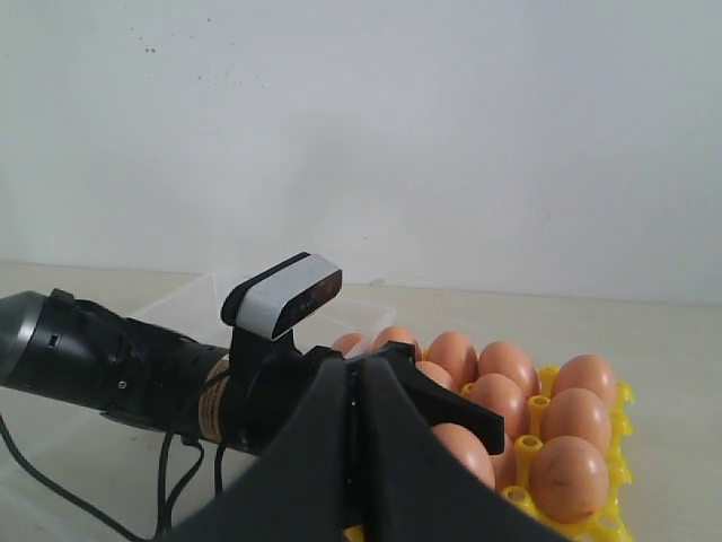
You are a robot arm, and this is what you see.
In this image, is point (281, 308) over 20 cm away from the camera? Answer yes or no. yes
